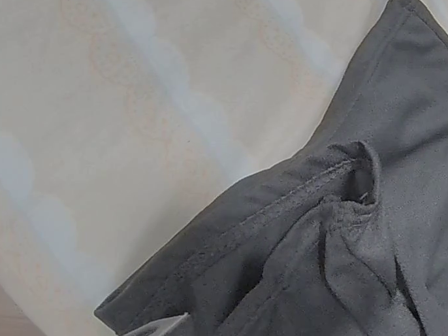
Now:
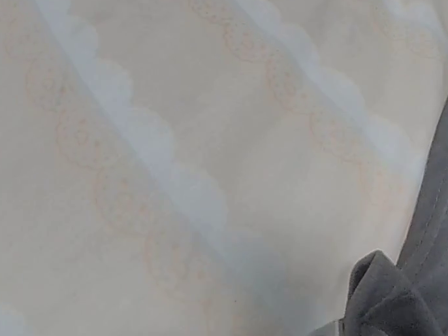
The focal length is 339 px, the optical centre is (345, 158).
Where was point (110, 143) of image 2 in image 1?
[105, 16]
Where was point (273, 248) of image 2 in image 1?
[221, 109]
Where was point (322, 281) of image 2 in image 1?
[253, 138]
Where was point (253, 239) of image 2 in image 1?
[207, 100]
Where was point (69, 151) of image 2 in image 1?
[71, 17]
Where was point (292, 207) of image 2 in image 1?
[238, 83]
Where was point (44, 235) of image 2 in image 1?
[44, 79]
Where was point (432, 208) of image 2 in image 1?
[342, 104]
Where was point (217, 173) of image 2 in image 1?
[185, 49]
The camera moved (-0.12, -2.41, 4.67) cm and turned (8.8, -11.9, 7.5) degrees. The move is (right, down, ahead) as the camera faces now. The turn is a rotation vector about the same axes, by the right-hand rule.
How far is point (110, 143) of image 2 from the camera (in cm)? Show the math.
In image 1: (105, 16)
Lens distortion: too large to triangulate
Estimated depth ≈ 10.6 cm
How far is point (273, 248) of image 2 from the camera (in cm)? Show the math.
In image 1: (221, 109)
Lens distortion: too large to triangulate
Estimated depth ≈ 11.4 cm
